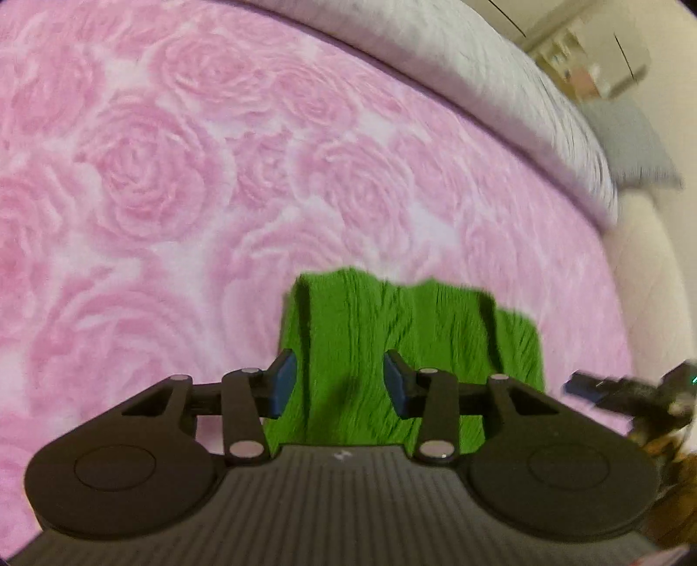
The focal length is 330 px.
**Question:** what depth is point (570, 356) at
**Answer:** Approximately 42.5 centimetres.

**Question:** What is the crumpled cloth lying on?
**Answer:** The cloth is lying on pink bedding with a rose pattern.

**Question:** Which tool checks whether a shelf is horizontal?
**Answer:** A spirit level

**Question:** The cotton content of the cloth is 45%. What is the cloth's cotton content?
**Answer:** 45%

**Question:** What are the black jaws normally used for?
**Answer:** Gripping and picking up objects

**Question:** How far away does point (524, 394) sit from the point where this was shot?
**Answer:** Approximately 8.0 centimetres.

**Question:** Need the closer of point (546, 200) and the green garment at (392, 331) to the camera.
**Answer:** The green garment at (392, 331).

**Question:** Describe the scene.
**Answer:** A black two-fingered gripper is held over a crumpled green cloth on a pink, flower-patterned surface. Part of another dark device is blurry at the right edge. Some pale, out-of-focus furnishings are in the upper right.

